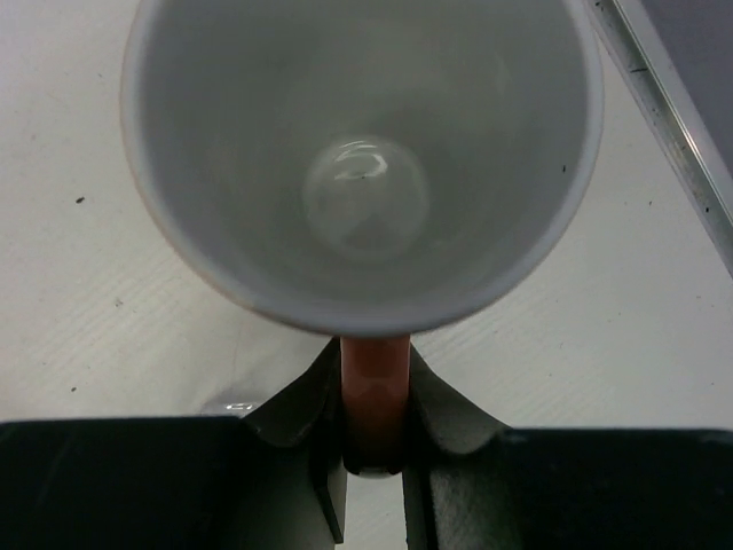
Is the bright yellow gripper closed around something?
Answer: Yes, but the gripper is dark, not yellow.
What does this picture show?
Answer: A dark gripper is holding a cup by its orange-red handle above a pale, speckled surface, with the cup's pale inside facing the camera.
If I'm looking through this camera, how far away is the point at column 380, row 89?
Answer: 5.0 in
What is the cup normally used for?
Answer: Holding drinks
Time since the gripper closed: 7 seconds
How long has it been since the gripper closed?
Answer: 7 seconds
